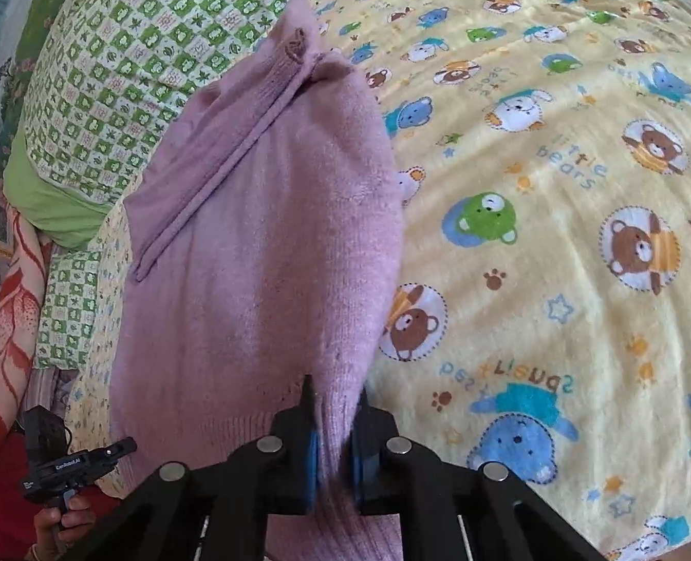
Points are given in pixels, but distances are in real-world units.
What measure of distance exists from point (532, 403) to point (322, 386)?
0.221 feet

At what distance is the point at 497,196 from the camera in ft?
0.354

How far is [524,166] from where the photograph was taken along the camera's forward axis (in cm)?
10.4

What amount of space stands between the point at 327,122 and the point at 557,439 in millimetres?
206

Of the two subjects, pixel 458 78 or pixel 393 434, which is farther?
pixel 458 78

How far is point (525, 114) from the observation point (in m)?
0.111

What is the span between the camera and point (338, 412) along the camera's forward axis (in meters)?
0.094

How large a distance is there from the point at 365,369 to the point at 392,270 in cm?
4.0

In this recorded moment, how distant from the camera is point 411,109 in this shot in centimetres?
16.5

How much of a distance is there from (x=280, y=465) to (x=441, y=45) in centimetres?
25.3

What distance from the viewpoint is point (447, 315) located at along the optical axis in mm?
105

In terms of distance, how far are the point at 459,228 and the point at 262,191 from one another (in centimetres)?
15.4

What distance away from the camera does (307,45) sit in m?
0.249

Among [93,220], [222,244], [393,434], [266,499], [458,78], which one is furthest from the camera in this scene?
[93,220]

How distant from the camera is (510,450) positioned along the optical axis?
0.074 metres

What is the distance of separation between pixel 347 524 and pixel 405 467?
3.6cm

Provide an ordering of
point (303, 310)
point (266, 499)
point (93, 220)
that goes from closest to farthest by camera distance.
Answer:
1. point (266, 499)
2. point (303, 310)
3. point (93, 220)

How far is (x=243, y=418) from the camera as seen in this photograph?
135 millimetres

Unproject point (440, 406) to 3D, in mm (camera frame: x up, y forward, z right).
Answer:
(-41, 95, 31)

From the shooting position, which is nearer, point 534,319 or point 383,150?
point 534,319

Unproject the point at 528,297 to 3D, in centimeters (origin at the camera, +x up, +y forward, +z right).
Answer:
(-0.4, 8.9, 5.8)

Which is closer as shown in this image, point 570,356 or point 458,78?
point 570,356

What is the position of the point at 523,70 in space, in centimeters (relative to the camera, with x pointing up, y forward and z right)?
(11.3, 12.1, 9.5)
